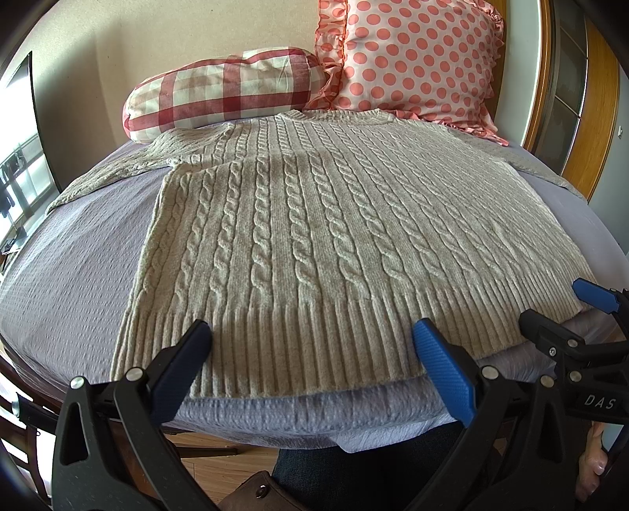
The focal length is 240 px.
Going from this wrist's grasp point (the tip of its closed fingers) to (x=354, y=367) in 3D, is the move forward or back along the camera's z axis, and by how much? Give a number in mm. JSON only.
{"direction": "back", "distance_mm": 27}

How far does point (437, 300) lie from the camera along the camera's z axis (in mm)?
126

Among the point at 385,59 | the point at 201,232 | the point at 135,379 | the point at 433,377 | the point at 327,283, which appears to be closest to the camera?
the point at 135,379

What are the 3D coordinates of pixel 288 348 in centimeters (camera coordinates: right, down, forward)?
(-1.1, 4.3, 10.9)

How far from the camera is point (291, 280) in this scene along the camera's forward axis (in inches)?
5.37

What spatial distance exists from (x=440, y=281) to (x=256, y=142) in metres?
0.291

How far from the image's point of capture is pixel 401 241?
16.0 cm

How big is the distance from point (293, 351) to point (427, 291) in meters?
0.083

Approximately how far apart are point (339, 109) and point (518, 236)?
43.1 centimetres

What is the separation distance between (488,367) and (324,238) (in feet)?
0.411

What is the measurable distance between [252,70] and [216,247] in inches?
15.57

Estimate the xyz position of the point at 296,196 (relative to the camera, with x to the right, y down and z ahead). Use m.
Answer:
(-0.013, -0.052, 0.198)

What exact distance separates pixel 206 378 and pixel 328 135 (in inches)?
13.18

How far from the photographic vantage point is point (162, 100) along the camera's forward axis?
1.071ft

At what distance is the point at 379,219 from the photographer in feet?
0.576

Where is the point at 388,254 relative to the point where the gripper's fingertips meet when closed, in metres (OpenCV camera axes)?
(0.050, -0.037, 0.021)

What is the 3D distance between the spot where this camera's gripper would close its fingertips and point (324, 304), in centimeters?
1.3

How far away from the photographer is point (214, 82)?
34.1 centimetres

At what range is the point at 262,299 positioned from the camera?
12.8 cm

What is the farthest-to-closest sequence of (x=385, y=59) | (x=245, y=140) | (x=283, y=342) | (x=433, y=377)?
1. (x=385, y=59)
2. (x=245, y=140)
3. (x=283, y=342)
4. (x=433, y=377)

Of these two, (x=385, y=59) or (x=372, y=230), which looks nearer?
(x=372, y=230)

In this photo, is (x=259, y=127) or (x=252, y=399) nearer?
(x=252, y=399)

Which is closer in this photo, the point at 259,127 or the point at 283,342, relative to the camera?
the point at 283,342

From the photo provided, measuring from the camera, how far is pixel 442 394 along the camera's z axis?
7.4 centimetres

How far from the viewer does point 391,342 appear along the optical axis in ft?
0.365

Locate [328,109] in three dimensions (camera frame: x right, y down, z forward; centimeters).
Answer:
(3.5, -31.8, 44.2)

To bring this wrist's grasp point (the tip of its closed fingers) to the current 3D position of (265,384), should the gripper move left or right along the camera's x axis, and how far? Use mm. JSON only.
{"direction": "left", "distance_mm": 21}
